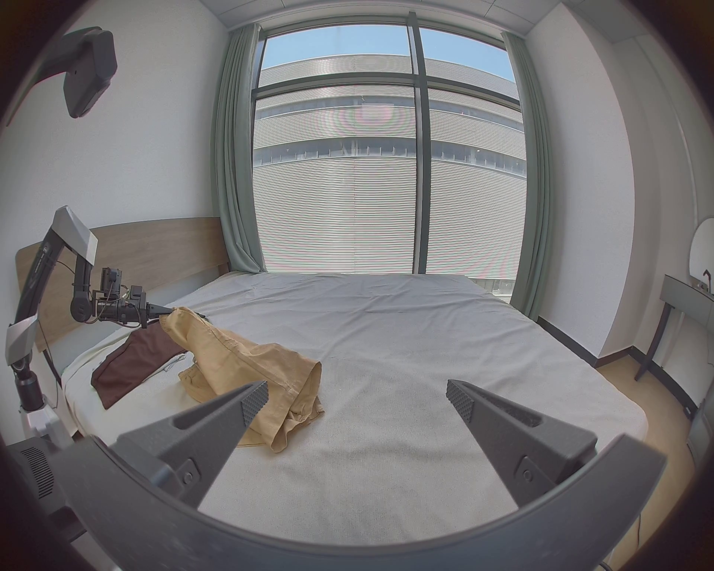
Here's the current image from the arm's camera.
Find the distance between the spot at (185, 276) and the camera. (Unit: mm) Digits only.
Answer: 1031
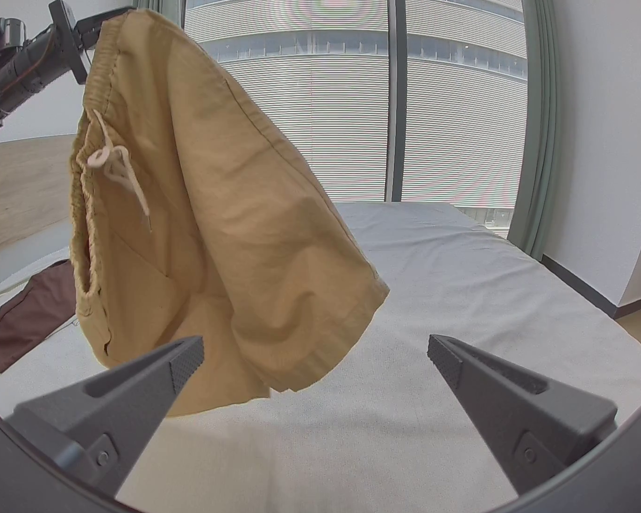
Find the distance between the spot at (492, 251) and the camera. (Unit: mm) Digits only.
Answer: 793
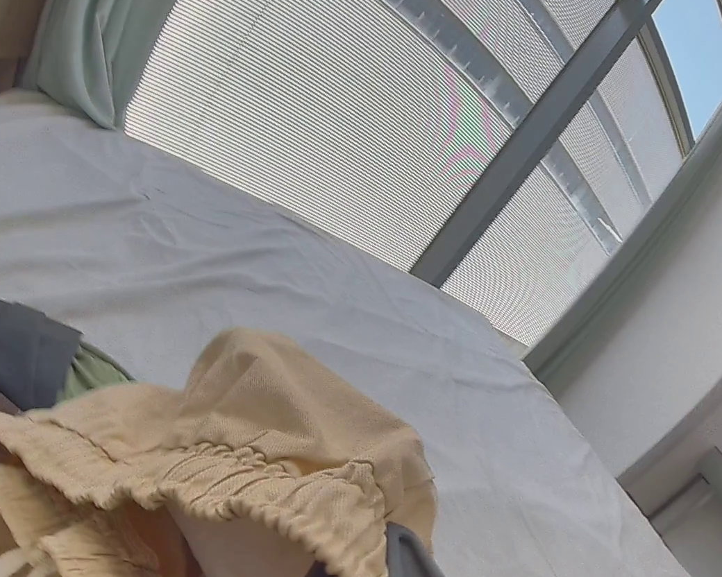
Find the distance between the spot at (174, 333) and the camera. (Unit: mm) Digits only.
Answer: 383
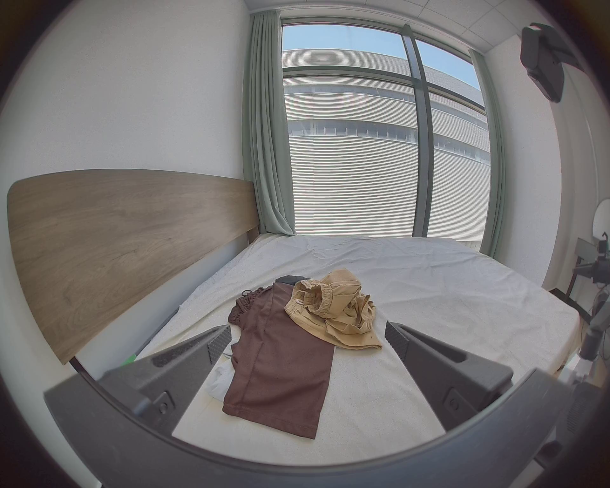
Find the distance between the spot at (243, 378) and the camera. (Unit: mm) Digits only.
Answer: 258
